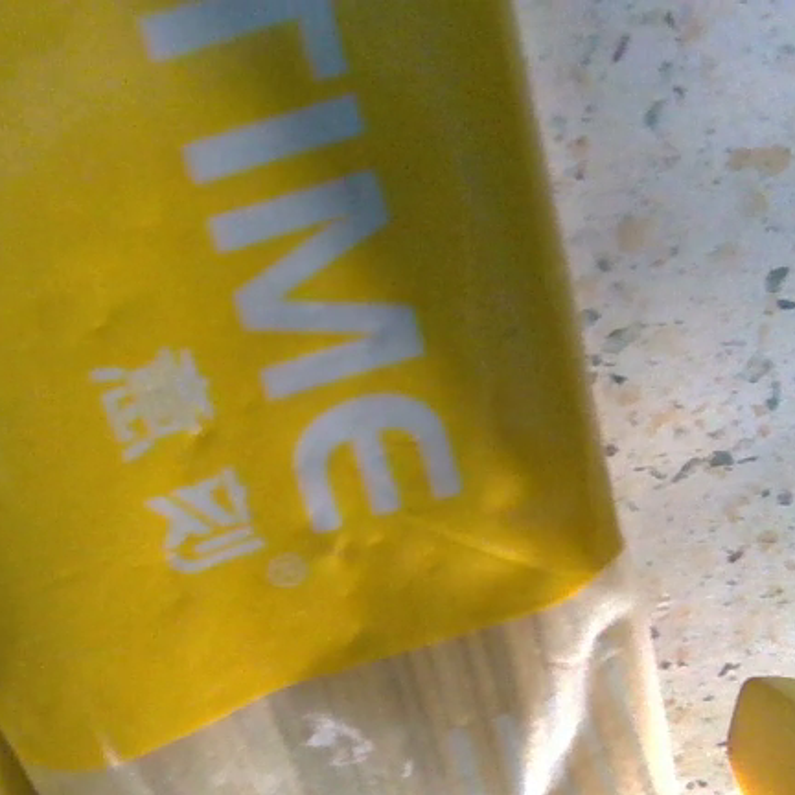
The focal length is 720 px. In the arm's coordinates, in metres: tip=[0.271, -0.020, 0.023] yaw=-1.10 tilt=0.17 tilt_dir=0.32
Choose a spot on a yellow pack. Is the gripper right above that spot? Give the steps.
Yellow pack: at (177, 321)
Where the gripper would land: (385, 716)
Gap right in the picture ≈ -0.020 m
Gap up in the picture ≈ 0.052 m
Picture right, in the arm's axes = (cos(yaw), sin(yaw)) = (cos(-1.10), sin(-1.10)) = (0.454, -0.891)
Picture up, in the arm's axes = (-sin(yaw), cos(yaw)) = (0.891, 0.454)
Move = gap right × picture right + gap up × picture up = -0.020 × (0.454, -0.891) + 0.052 × (0.891, 0.454) = (0.037, 0.041) m
Target = tip + move = (0.271, -0.020) + (0.037, 0.041) = (0.308, 0.021) m
Length of the move = √(0.037² + 0.041²) = 0.055 m
Lined up (within 0.02 m)? 0.055 ≥ 0.02, so no
